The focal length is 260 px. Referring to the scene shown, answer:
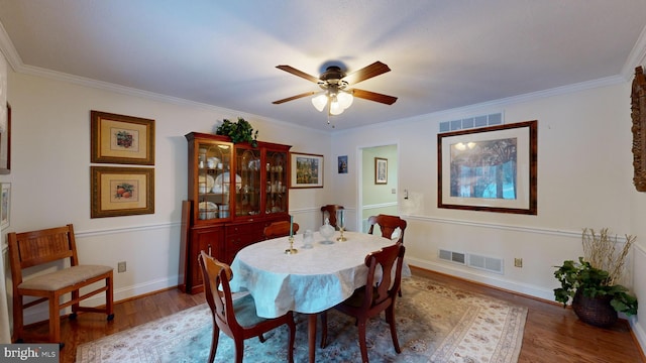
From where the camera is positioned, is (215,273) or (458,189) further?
(458,189)

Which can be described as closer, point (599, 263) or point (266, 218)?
point (599, 263)

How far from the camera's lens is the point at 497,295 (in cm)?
308

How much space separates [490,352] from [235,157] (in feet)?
10.8

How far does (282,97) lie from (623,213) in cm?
372

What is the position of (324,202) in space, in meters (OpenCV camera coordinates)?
(0.03, 0.41, 5.18)

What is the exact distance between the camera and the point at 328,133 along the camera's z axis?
5.23 m

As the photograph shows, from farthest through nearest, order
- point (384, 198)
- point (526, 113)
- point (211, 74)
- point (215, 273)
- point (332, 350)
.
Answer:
point (384, 198)
point (526, 113)
point (211, 74)
point (332, 350)
point (215, 273)

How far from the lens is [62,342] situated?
2104mm

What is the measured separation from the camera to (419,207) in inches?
159

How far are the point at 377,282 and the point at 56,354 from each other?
7.89ft

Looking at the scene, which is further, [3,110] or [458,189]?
[458,189]

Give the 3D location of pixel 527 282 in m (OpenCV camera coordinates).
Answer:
(2.40, 1.19, 3.09)

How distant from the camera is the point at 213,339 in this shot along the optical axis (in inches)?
71.7

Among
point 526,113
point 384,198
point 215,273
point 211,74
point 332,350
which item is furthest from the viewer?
point 384,198

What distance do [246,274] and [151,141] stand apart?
2.19 meters

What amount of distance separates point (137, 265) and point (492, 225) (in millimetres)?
4319

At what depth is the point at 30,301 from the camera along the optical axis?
2.38 m

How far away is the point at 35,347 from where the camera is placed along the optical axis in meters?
1.93

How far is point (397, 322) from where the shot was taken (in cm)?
248

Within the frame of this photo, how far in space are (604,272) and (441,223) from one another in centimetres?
165

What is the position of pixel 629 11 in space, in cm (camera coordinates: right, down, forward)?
(183, -102, 157)

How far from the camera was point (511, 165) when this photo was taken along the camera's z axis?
3195 mm
